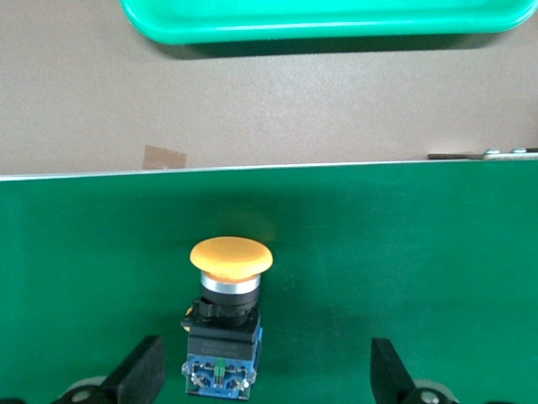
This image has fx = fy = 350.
Quick check: if the gripper pushes 11 cm straight ahead, do the fingertips go beyond the green tray at (167, 20)? Return a boolean. True
Left or right: which lateral move takes the gripper toward the yellow button? Left
With the gripper held still, toward which side of the image should the green tray at (167, 20) be moved to come in line with it? Right
To reach the green tray at (167, 20), which vertical direction in the picture must the yellow button travel? Up
